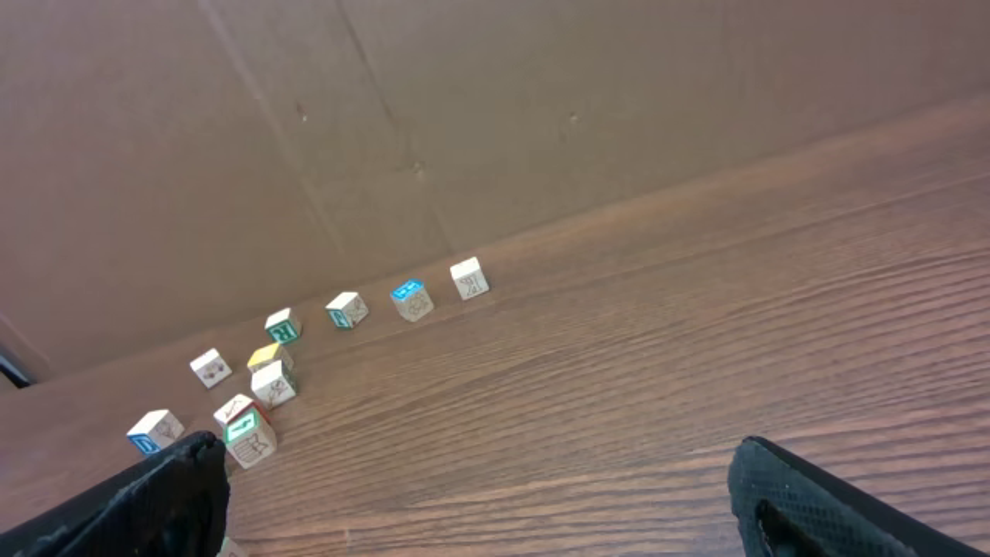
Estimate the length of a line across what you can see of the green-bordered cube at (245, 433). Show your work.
True size ≈ 3.8 cm
Edges: (236, 420), (262, 457)
Apparent size = √((262 - 236)² + (457 - 420)²) = 45 px
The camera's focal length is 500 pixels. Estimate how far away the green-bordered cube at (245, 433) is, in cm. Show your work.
Depth = focal length × true size / apparent size = 500 × 3.8 / 45 = 42.2 cm
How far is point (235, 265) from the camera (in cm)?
70.3
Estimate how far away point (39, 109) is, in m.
0.622
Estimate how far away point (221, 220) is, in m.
0.668
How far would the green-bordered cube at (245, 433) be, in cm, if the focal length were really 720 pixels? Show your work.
Depth = focal length × true size / apparent size = 720 × 3.8 / 45 = 60.8 cm
